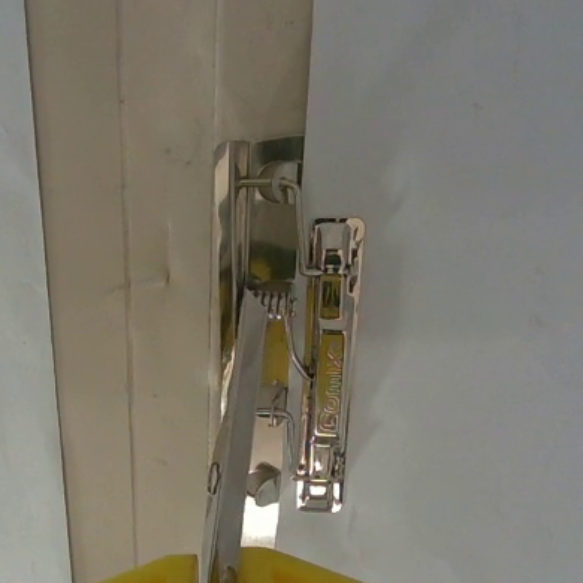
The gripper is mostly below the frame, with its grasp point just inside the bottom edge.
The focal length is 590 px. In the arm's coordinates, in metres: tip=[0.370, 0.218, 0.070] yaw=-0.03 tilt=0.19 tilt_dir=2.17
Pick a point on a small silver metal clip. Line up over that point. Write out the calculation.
Small silver metal clip: at (323, 372)
Going straight down, the gripper lands at: (219, 578)
Error right in the picture ≈ 0.018 m
Error up in the picture ≈ 0.020 m
Picture right, in the arm's axes = (cos(yaw), sin(yaw)) = (cos(-0.03), sin(-0.03)) = (1.000, -0.030)
Picture up, in the arm's axes = (-sin(yaw), cos(yaw)) = (0.030, 1.000)
Move = error right · picture right + error up · picture up = 0.018 · (1.000, -0.030) + 0.020 · (0.030, 1.000) = (0.019, 0.019) m
Target = tip + move = (0.370, 0.218) + (0.019, 0.019) = (0.389, 0.237) m
Distance to move = √(0.019² + 0.019²) = 0.027 m
Already lined up (within 0.02 m)? 0.027 ≥ 0.02, so no
